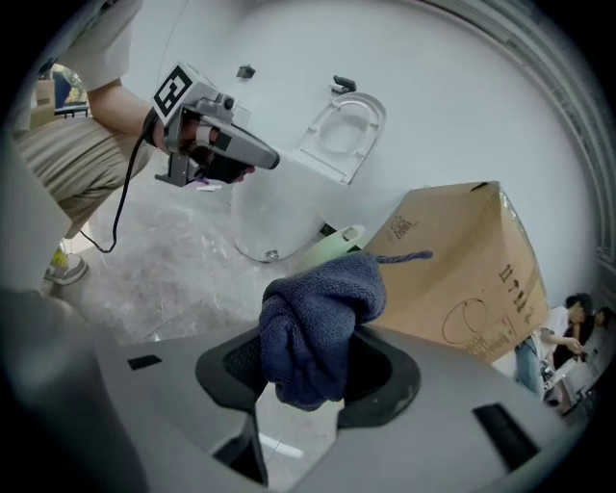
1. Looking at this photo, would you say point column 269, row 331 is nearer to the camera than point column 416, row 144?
yes
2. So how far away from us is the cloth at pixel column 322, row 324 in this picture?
approx. 6.7 centimeters
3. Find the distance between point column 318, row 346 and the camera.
approx. 6.7 centimeters
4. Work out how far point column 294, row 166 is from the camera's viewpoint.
approx. 35.8 centimeters
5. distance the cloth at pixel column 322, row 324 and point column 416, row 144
approx. 118.6 centimeters
